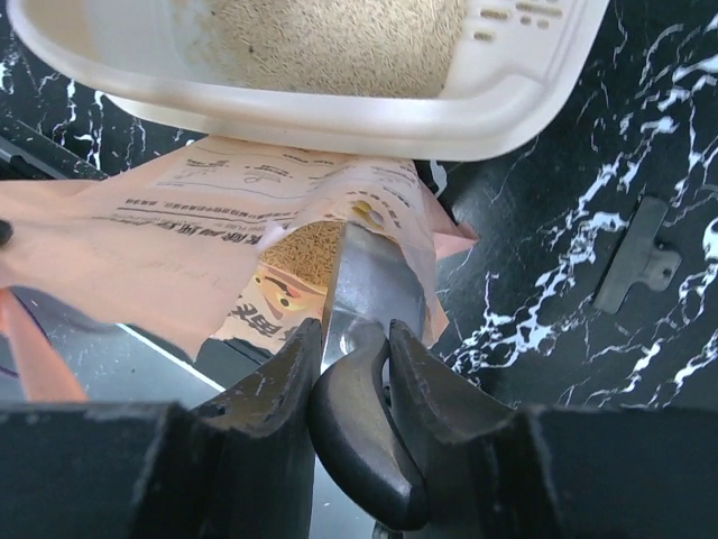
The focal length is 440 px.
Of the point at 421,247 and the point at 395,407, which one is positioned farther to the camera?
the point at 421,247

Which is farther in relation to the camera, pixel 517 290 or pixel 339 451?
pixel 517 290

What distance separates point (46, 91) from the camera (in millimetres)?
449

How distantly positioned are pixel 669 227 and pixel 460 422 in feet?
1.19

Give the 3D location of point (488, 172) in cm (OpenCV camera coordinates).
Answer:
(10.4, -8.5, 36.5)

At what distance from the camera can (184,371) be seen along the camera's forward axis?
52.7cm

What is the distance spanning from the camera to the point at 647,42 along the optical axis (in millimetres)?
308

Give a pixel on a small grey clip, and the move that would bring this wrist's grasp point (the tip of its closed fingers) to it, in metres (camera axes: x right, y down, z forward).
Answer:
(634, 271), offset (0.223, -0.022, 0.206)

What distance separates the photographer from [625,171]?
0.34 m

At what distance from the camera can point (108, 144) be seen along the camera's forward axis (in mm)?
452

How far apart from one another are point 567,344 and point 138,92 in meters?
0.39

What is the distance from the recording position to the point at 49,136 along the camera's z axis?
1.532ft

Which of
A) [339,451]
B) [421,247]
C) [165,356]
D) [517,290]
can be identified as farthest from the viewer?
[165,356]

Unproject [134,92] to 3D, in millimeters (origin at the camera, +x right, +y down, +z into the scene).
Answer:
(-139, -110, 263)

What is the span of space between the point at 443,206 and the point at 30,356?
0.32m

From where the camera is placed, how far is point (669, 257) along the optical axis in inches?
13.50

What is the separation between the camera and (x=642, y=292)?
0.36m
